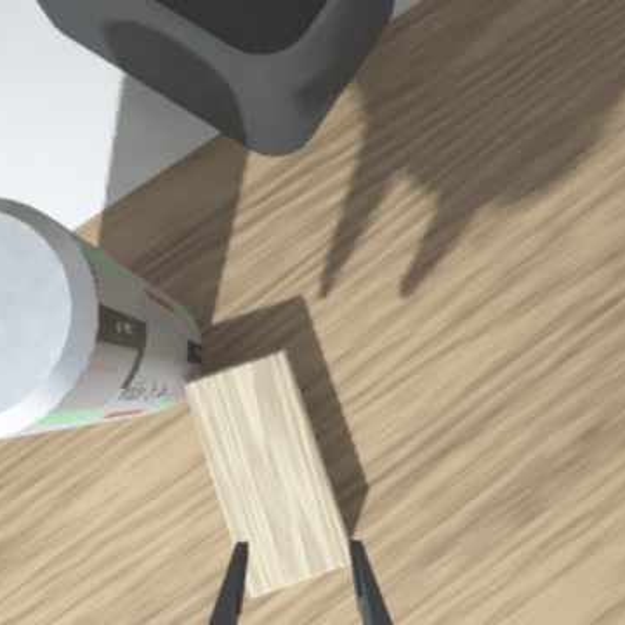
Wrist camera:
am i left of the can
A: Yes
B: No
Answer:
B
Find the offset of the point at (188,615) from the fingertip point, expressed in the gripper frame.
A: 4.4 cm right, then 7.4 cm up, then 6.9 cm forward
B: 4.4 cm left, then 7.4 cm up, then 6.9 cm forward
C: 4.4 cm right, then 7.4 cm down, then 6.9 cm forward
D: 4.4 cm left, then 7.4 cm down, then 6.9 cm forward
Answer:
D
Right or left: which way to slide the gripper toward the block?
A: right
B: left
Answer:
B
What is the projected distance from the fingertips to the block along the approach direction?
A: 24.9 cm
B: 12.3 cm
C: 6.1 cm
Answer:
C
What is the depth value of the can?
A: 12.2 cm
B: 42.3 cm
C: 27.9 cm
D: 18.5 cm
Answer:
A
